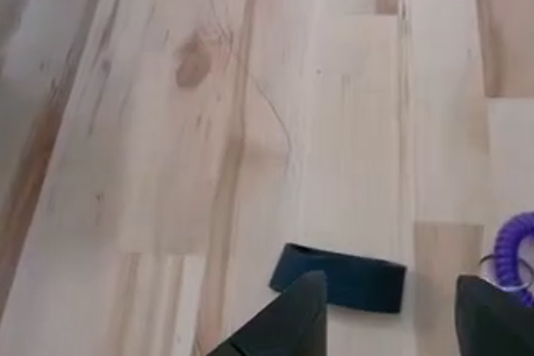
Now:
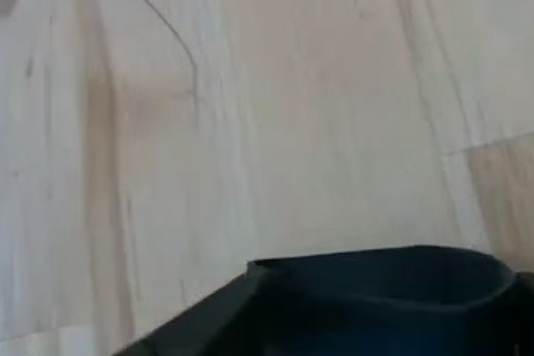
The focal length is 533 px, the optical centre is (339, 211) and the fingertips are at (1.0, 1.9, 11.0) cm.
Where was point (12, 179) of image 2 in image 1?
[176, 174]
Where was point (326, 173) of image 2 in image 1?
[344, 214]
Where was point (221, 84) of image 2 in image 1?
[302, 157]
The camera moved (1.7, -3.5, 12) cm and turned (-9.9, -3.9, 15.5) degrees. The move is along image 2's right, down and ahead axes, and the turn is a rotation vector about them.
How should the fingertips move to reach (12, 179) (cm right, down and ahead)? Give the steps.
Same point in image 1: (176, 174)
Lens distortion: small
With the camera's turn undone = (176, 174) rotated by (9.9, 3.9, -15.5) degrees = (195, 123)
Parallax in x = 195 − 12 = 183 px
Pixels from centre = 195 − 339 = -144 px
Depth = (focal length × move right − pixels from centre × move ahead) ÷ parallax = (533 × 1.7 − (-144) × 12) ÷ 183 = (906.1 − (-1728)) ÷ 183 = 2634.1 ÷ 183 = 14.4 cm
Right of the camera = (x − centre x) × depth ÷ focal length = (12 − 339) × 14.4 ÷ 533 = -8.8 cm
Down from the camera = (y − centre y) × depth ÷ focal length = (179 − 211) × 14.4 ÷ 533 = -0.9 cm
From the fingertips = (right, down, depth) − fingertips = (-8.8, -0.9, 14.4) − (1.0, 1.9, 11.0) = (-9.8, -2.8, 3.4) cm
Between the fingers? no
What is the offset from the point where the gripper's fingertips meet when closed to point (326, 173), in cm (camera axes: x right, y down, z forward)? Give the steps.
Same point in image 1: (344, 214)
Lens distortion: small
With the camera's turn undone = (344, 214) rotated by (9.9, 3.9, -15.5) degrees = (368, 116)
Parallax in y = 116 − 173 = -57 px
Pixels from centre = 116 − 211 = -95 px
Depth = (focal length × move down − pixels from centre × move ahead) ÷ parallax = (533 × (-3.5) − (-95) × 12) ÷ (-57) = (-1865.5 − (-1140)) ÷ (-57) = -725.5 ÷ (-57) = 12.7 cm
Right of the camera = (x − centre x) × depth ÷ focal length = (326 − 339) × 12.7 ÷ 533 = -0.3 cm
Down from the camera = (y − centre y) × depth ÷ focal length = (173 − 211) × 12.7 ÷ 533 = -0.9 cm
From the fingertips = (right, down, depth) − fingertips = (-0.3, -0.9, 12.7) − (1.0, 1.9, 11.0) = (-1.3, -2.8, 1.7) cm
Between the fingers? no
